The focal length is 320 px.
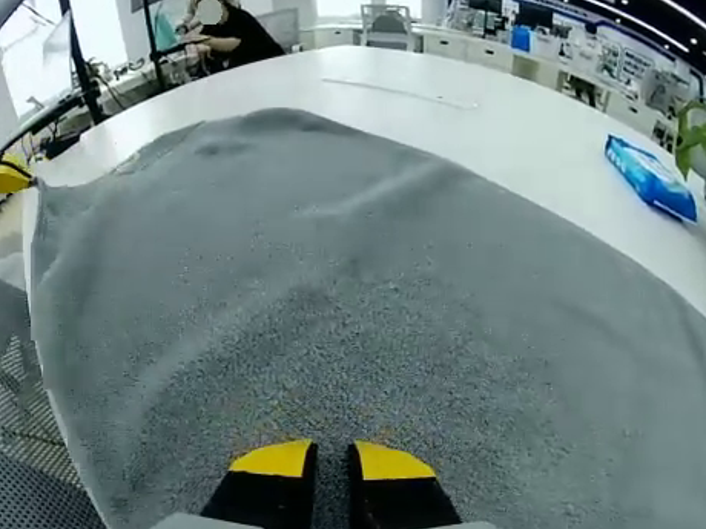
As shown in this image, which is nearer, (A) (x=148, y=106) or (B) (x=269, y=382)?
(B) (x=269, y=382)

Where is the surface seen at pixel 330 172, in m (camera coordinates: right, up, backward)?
(-0.018, 0.079, -0.269)

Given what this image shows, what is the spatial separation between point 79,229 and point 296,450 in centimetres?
29.5

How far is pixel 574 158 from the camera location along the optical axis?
1.126ft

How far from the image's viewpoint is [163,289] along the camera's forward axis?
0.566 feet

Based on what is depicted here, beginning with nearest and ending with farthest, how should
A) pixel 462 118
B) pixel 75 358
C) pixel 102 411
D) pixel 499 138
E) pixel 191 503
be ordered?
pixel 191 503, pixel 102 411, pixel 75 358, pixel 499 138, pixel 462 118

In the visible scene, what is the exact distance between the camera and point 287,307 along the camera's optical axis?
164mm

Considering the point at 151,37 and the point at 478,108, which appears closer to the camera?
the point at 478,108

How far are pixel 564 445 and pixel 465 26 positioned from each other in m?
5.514

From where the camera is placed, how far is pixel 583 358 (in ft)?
0.459

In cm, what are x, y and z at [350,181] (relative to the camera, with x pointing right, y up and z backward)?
(-0.1, 6.7, -25.6)

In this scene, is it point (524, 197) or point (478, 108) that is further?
point (478, 108)

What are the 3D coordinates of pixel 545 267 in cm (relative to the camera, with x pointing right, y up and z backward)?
(12.9, 0.0, -19.0)

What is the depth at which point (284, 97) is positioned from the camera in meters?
0.476

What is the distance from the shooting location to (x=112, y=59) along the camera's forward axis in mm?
2235

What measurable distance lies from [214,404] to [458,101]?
0.538 m

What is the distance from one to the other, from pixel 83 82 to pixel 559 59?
3175 mm

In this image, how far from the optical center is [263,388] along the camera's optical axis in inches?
5.15

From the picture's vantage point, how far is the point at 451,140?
336mm

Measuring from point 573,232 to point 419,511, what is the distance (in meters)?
0.245

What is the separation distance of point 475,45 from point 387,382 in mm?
2686

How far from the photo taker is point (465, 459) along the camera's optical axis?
0.356 feet

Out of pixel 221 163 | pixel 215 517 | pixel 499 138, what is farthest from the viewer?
pixel 499 138
